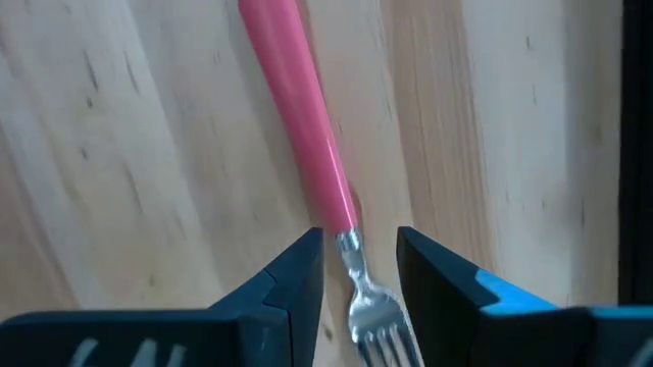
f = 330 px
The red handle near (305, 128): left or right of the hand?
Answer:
left
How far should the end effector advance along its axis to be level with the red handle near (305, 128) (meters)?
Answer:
0.030 m
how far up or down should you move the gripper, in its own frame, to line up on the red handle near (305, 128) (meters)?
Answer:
up 0.031 m
